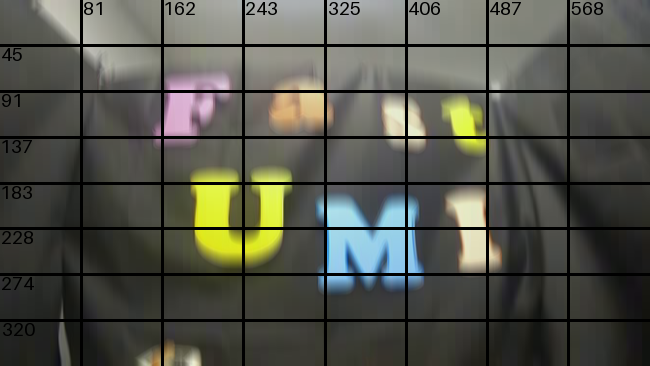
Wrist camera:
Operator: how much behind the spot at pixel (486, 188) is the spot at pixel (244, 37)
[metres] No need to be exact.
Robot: 0.83 m.
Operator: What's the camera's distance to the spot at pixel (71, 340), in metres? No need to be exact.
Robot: 0.62 m.
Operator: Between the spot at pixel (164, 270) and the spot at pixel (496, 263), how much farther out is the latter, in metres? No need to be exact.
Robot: 0.16 m.
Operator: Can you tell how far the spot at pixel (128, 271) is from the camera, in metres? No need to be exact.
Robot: 0.73 m.
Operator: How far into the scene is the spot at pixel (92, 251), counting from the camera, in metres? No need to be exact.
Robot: 0.73 m.
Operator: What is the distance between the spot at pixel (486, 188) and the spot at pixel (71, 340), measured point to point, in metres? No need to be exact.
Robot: 1.46 m.
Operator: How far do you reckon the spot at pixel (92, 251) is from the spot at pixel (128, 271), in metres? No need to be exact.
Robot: 0.14 m.
